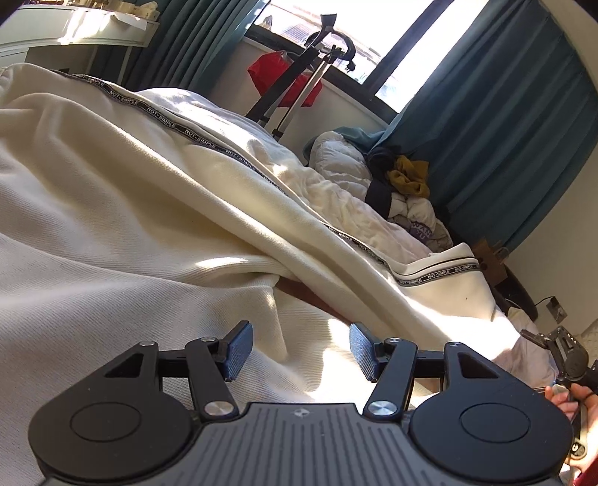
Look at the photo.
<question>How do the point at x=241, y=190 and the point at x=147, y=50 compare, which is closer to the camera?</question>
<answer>From the camera's viewpoint, the closer of the point at x=241, y=190 and the point at x=147, y=50 is the point at x=241, y=190.</answer>
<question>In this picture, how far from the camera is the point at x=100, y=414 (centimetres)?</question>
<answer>The z-distance from the camera to the point at x=100, y=414 is 4.8 centimetres.</answer>
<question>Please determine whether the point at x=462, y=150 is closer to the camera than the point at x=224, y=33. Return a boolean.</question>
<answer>false</answer>
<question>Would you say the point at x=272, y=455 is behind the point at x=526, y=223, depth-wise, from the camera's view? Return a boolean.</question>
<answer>false</answer>
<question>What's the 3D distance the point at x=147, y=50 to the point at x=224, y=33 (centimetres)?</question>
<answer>As the crow flies, the point at x=147, y=50 to the point at x=224, y=33 is 45.9 centimetres.</answer>
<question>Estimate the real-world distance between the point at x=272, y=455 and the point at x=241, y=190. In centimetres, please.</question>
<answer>The actual distance between the point at x=272, y=455 and the point at x=241, y=190 is close to 25.0 centimetres.</answer>
